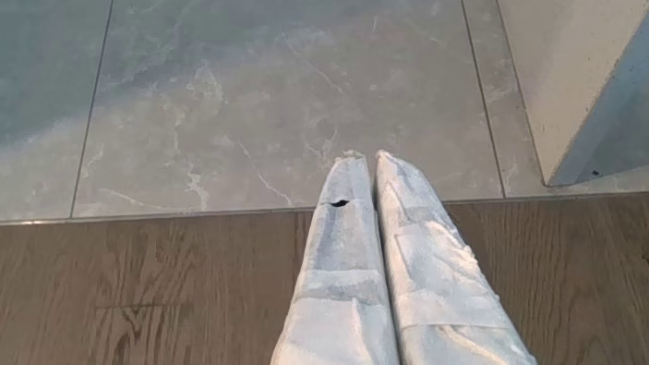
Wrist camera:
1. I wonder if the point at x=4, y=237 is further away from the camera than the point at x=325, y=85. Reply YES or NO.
NO
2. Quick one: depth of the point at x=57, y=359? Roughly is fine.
approximately 73 centimetres
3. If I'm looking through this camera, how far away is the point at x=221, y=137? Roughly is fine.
approximately 90 centimetres
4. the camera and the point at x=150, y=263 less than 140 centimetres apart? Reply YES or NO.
YES
